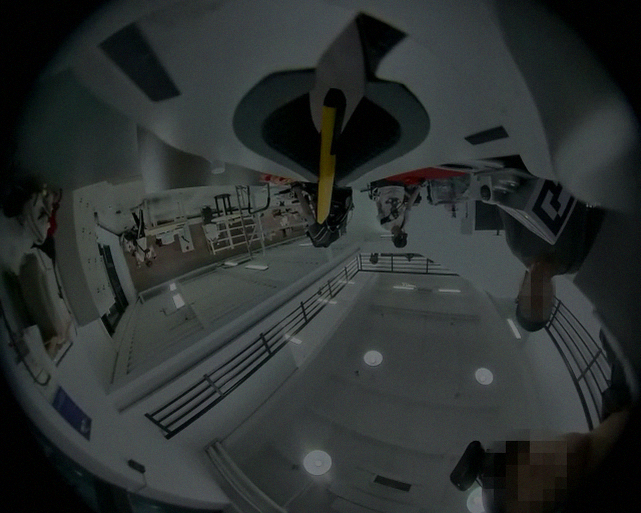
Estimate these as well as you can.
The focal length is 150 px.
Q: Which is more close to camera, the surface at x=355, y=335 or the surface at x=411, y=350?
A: the surface at x=411, y=350
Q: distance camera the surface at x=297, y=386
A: 10.4 ft
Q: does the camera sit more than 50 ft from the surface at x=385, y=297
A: no
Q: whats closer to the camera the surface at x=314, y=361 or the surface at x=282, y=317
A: the surface at x=282, y=317
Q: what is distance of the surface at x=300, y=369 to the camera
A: 11.4 ft
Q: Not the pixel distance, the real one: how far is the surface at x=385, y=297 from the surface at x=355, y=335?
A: 7.9 ft
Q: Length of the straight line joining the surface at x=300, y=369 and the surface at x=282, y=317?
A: 6.1 ft
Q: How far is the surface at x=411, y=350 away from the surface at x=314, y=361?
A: 10.4 ft
